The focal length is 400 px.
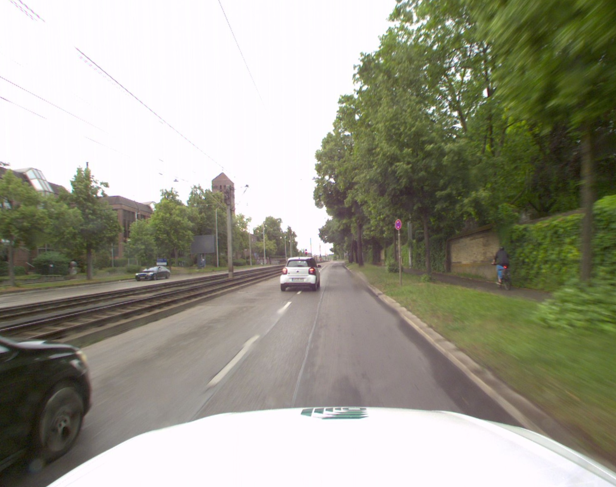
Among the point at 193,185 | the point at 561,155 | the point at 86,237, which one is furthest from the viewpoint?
the point at 193,185

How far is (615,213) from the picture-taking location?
981 cm

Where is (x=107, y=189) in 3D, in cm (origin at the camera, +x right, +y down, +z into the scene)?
(-1850, -492, 3839)

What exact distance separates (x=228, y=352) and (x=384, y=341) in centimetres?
272

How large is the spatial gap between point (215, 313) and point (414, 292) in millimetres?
6473

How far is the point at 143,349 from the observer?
7.15 metres

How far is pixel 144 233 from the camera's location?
47.3m

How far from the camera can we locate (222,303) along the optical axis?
14066mm

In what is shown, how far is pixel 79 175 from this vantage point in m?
37.0

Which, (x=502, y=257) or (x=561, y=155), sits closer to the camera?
(x=502, y=257)

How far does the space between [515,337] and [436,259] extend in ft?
76.1

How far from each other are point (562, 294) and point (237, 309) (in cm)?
881

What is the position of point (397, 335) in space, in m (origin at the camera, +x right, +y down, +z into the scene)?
(1.74, 1.75, 7.63)

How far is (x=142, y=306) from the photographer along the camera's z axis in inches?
569

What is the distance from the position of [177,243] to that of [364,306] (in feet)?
153

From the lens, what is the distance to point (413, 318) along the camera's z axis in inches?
348

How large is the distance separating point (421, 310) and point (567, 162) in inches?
476

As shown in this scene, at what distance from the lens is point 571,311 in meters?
6.18

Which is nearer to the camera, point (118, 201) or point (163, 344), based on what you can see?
point (163, 344)

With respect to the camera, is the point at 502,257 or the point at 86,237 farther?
the point at 86,237

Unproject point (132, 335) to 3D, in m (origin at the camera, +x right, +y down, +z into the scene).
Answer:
(-3.64, 1.91, 8.51)

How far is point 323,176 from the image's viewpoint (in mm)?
35401

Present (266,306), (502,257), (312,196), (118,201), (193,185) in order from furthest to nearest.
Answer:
(193,185), (118,201), (312,196), (502,257), (266,306)
